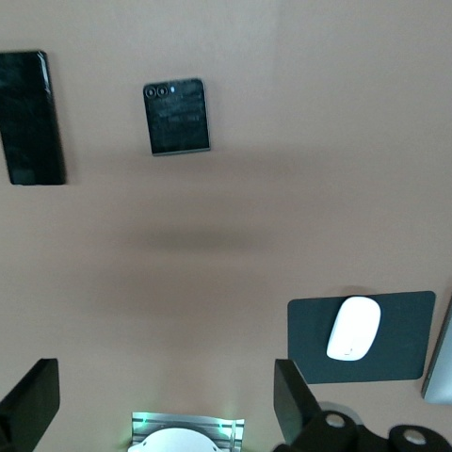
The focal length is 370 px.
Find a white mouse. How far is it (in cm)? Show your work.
Pixel: (358, 319)
Opposite edges: (334, 322), (375, 336)
Size in the image = sqrt((375 - 334)^2 + (336 - 322)^2) = 43 px
Physical size ≈ 6.2 cm
Distance from the camera = focal length * physical size / size in the image = 370 * 6.2 / 43 = 53.3 cm
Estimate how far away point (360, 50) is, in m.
0.395
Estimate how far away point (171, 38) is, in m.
0.400
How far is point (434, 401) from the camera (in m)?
0.567
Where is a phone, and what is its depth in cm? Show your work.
Pixel: (19, 74)
Opposite edges: (14, 52), (36, 185)
Size in the image = sqrt((36 - 14)^2 + (185 - 52)^2) = 135 px
Physical size ≈ 15.4 cm
Distance from the camera = focal length * physical size / size in the image = 370 * 15.4 / 135 = 42.2 cm
